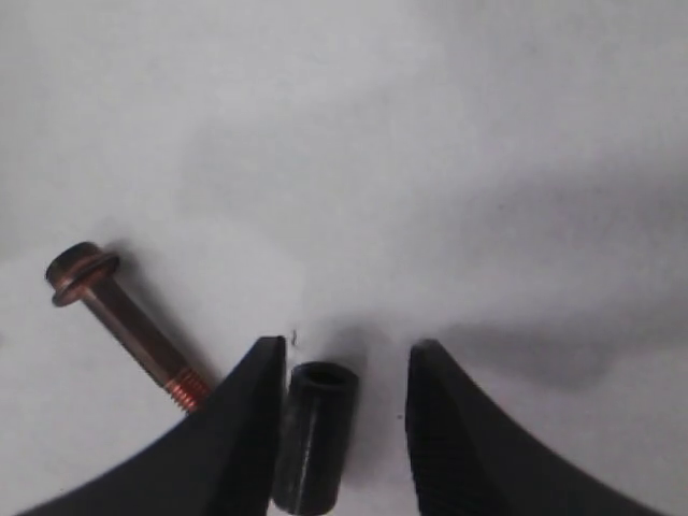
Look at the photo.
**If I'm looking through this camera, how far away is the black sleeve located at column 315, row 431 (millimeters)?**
Approximately 133 millimeters.

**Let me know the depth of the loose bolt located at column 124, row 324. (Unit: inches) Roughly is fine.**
Approximately 6 inches.

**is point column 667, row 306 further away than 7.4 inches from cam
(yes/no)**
No.

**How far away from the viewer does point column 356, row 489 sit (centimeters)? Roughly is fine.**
Approximately 14 centimeters.

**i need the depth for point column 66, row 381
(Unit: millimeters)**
Approximately 159 millimeters.

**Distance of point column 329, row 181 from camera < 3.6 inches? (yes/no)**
No.

